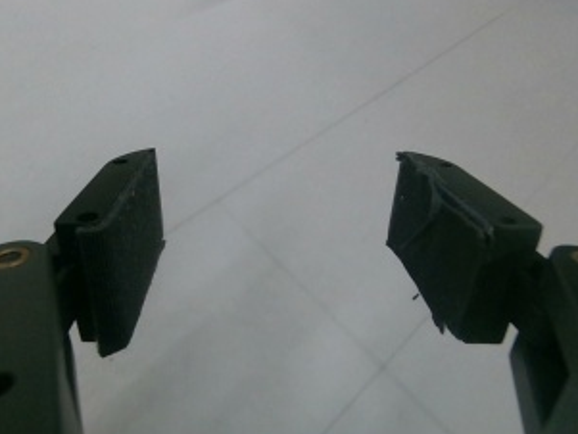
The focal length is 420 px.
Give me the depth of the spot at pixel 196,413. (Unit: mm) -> 132
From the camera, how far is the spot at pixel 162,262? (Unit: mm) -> 160
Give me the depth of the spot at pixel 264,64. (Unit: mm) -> 237
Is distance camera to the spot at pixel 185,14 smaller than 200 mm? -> no
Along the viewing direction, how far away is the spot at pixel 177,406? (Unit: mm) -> 132
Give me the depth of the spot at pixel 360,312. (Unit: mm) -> 163
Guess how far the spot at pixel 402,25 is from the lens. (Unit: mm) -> 279
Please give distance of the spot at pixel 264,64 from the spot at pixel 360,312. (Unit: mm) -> 150
